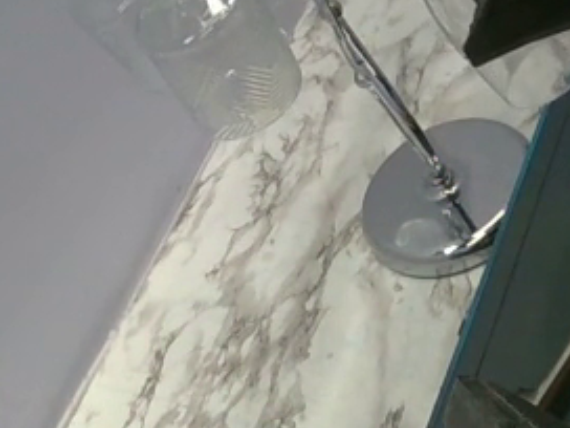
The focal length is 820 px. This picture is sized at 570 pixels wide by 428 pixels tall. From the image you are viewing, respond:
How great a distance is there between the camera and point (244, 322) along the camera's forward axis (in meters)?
0.711

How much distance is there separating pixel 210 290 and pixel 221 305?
2.5cm

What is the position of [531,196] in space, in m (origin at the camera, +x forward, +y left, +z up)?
(0.578, -0.170, 0.011)

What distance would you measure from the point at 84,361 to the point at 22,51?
294mm

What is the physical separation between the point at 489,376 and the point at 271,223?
31.6cm

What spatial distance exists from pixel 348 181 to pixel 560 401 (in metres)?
0.333

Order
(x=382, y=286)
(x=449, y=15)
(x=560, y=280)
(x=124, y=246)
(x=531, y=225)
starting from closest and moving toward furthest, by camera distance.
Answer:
(x=449, y=15) → (x=560, y=280) → (x=531, y=225) → (x=382, y=286) → (x=124, y=246)

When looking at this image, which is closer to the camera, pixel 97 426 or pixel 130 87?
pixel 97 426

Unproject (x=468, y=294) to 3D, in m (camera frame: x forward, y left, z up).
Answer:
(0.607, -0.134, -0.060)

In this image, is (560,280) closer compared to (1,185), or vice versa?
(560,280)

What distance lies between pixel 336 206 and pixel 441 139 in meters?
0.109

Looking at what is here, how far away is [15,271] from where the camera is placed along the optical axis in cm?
72.9

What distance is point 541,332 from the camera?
0.506 meters

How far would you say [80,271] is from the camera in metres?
0.785

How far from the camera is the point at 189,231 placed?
0.830 metres

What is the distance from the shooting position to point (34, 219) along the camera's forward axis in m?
0.745

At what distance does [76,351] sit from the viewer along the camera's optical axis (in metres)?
0.780

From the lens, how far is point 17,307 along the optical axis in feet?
2.397

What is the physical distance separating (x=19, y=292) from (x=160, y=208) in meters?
0.185

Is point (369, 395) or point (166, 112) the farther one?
point (166, 112)

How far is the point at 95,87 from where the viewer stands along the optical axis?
0.796m

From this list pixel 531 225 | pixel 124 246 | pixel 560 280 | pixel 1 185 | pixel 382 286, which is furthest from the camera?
pixel 124 246

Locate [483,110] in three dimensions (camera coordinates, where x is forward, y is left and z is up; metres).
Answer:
(0.720, -0.168, 0.087)
